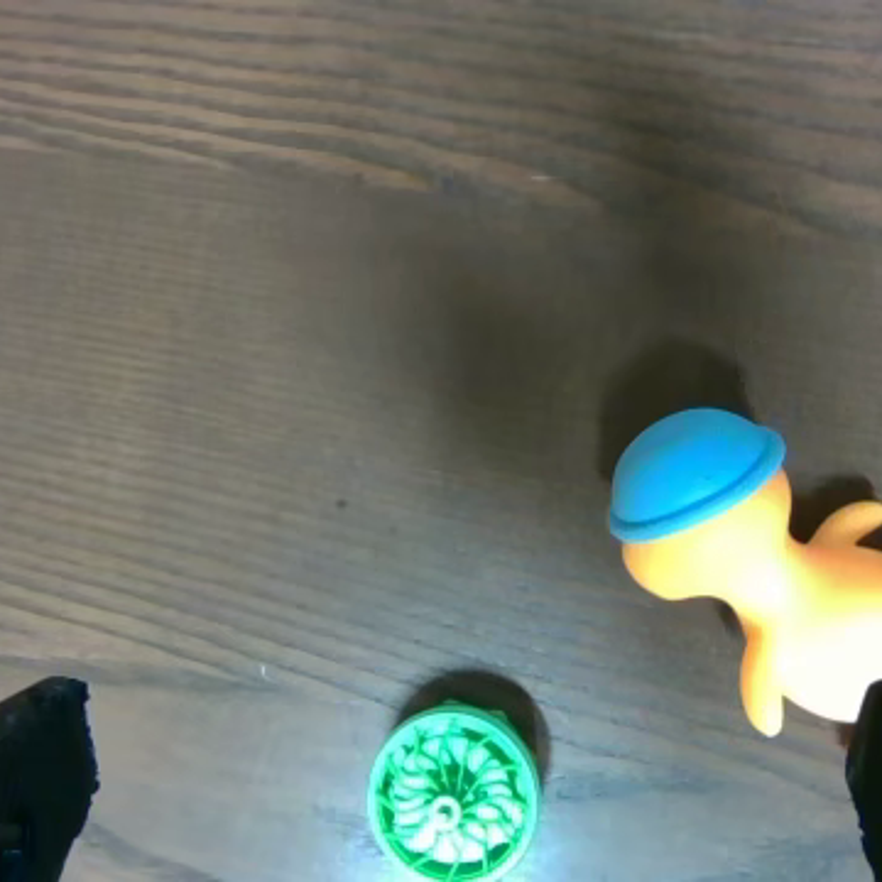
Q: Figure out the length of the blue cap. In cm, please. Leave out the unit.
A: 4.7
